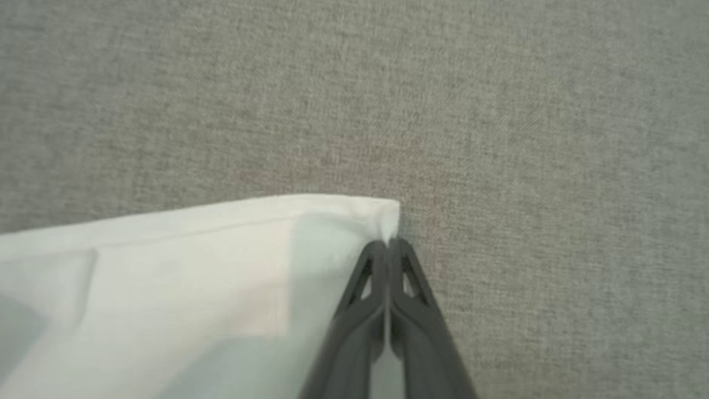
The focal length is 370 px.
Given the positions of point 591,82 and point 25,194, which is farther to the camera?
point 591,82

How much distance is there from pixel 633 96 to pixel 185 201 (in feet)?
0.492

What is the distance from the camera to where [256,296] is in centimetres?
9.6

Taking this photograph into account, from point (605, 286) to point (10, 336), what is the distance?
164 millimetres

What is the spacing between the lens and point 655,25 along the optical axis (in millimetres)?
134

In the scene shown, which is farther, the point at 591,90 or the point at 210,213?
the point at 591,90

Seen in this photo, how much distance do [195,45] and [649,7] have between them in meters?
0.163

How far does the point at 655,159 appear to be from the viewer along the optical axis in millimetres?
121

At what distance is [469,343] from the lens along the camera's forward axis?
0.102 m

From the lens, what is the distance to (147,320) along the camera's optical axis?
0.093 m

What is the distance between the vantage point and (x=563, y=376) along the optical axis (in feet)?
0.339

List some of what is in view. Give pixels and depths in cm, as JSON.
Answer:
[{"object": "white sleeve", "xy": [156, 289], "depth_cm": 9.4}]

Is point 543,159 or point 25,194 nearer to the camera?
point 25,194

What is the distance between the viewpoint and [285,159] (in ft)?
0.347

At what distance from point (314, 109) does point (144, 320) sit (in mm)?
72

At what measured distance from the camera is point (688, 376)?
10.8cm

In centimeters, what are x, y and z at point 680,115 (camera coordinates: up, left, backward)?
(3.1, -11.8, -12.6)

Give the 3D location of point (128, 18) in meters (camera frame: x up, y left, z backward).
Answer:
(0.052, 0.065, -0.111)
